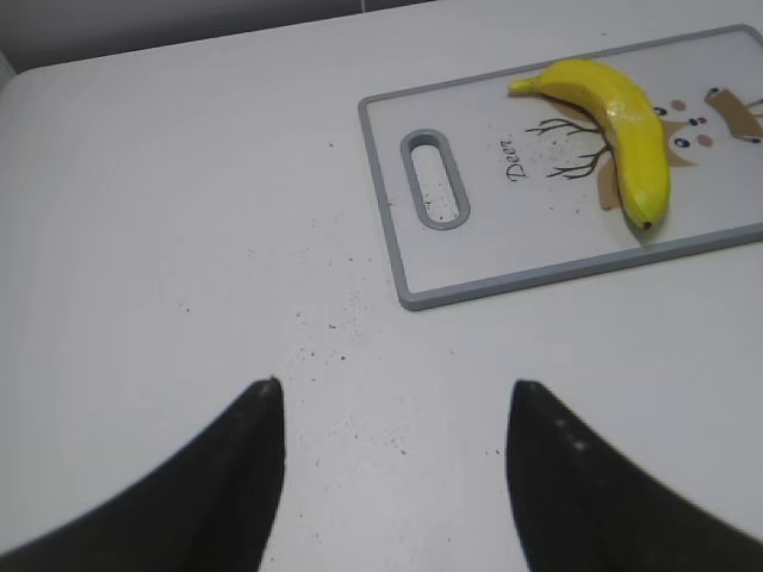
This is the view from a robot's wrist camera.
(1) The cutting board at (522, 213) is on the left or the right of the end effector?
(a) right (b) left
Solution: a
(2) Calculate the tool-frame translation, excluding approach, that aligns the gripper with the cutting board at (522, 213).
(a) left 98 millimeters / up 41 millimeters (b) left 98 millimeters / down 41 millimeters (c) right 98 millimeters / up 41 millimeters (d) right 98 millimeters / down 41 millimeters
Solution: d
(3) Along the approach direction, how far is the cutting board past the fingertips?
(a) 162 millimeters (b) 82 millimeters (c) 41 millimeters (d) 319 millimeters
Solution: d
